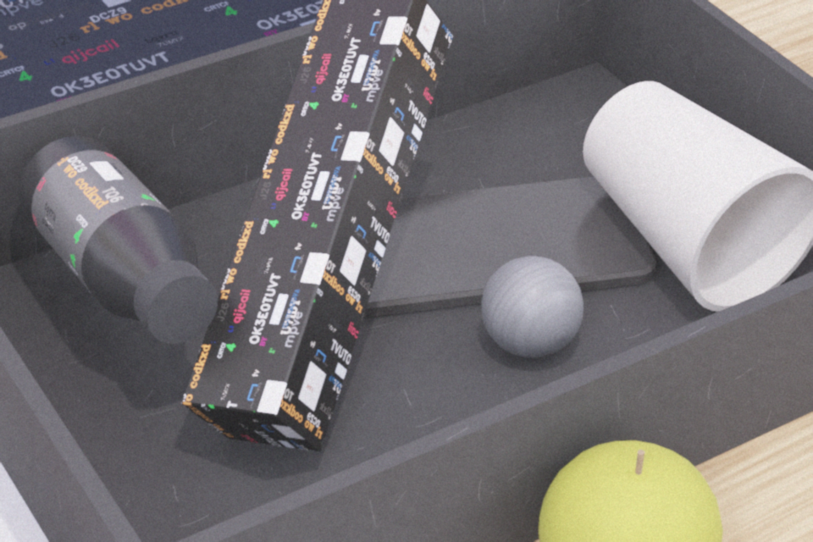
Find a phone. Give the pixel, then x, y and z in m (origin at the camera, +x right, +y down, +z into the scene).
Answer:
(499, 229), at (0.042, -0.019, 0.834)

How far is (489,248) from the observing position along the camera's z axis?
0.82 m

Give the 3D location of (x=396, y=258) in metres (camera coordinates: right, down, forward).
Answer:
(-0.004, -0.005, 0.817)

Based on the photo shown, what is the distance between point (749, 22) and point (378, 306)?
31.8 cm

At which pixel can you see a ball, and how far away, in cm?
(532, 306), 75.2 cm

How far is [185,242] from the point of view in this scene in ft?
2.40

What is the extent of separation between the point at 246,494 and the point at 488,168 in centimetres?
23.6

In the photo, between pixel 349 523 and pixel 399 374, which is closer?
pixel 349 523

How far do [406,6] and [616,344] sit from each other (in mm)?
170

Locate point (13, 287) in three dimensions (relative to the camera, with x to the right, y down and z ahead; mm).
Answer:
(-173, 7, 810)

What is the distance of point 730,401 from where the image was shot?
2.375ft

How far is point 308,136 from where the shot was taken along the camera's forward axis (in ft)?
2.44

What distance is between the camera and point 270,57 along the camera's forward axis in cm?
83.5

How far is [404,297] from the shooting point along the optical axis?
797mm

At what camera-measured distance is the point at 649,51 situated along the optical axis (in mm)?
910

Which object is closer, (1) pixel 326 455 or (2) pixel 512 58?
(1) pixel 326 455

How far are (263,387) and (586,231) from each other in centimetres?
20.2

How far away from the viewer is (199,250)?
83.2cm

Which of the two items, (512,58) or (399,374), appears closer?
(399,374)
